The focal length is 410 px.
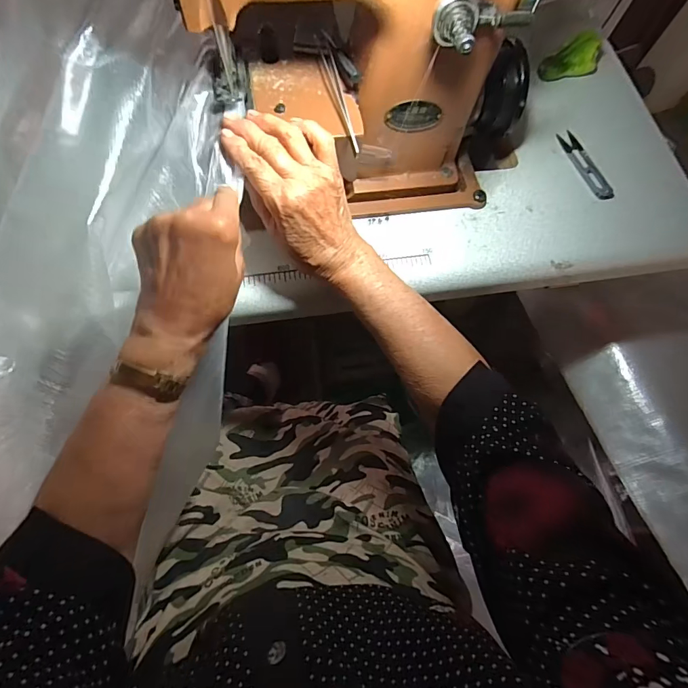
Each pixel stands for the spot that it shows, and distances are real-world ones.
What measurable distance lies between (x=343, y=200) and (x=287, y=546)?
14.00 inches

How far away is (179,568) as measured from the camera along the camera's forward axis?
1.583 ft

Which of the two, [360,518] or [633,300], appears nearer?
[360,518]

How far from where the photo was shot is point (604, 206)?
471 mm

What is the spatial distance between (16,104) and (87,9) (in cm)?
9.9

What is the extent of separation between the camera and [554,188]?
475 millimetres

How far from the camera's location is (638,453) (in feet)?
1.993

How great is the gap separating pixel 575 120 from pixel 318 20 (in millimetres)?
335

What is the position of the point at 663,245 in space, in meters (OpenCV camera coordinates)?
(0.356, -0.112, 0.464)

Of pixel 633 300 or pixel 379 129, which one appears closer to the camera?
pixel 379 129

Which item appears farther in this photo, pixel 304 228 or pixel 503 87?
pixel 503 87

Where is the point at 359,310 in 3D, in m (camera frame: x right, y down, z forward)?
(0.014, -0.031, 0.370)

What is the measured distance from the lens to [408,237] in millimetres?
442

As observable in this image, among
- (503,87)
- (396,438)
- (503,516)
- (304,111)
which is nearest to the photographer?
(503,516)

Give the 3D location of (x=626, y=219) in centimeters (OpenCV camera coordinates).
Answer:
(31.8, -14.1, 46.6)

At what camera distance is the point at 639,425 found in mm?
615

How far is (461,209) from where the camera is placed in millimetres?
456

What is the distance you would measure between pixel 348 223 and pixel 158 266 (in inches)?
6.90

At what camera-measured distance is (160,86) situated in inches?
13.59

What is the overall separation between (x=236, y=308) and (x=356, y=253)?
130mm

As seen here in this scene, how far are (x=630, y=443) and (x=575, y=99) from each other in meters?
0.479

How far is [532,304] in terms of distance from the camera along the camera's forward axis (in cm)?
76.8

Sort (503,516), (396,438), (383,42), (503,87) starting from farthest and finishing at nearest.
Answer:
(396,438), (503,87), (383,42), (503,516)
